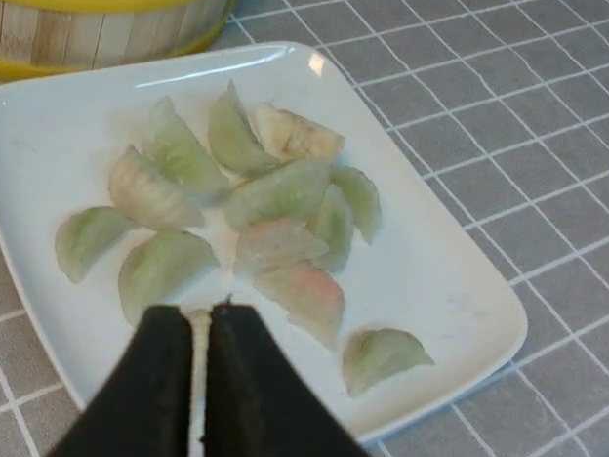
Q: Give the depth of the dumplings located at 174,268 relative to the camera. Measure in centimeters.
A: about 41 centimeters
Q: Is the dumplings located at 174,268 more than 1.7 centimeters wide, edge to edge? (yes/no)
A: yes
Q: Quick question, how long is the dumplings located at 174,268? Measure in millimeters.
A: about 48 millimeters
